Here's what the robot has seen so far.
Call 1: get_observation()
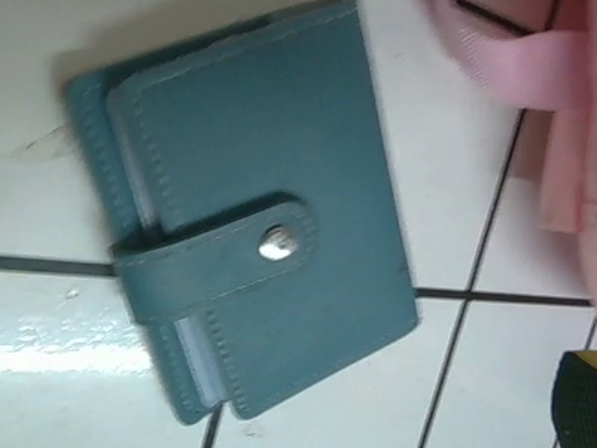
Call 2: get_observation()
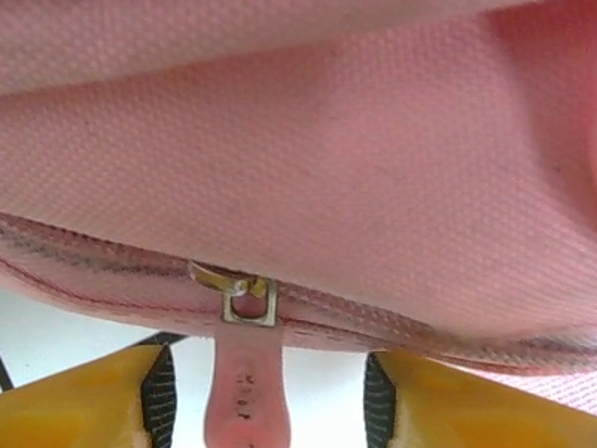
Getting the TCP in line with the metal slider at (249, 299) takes 0.3 cm left and 1.7 cm up.
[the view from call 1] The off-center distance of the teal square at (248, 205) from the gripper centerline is 0.5 cm left.
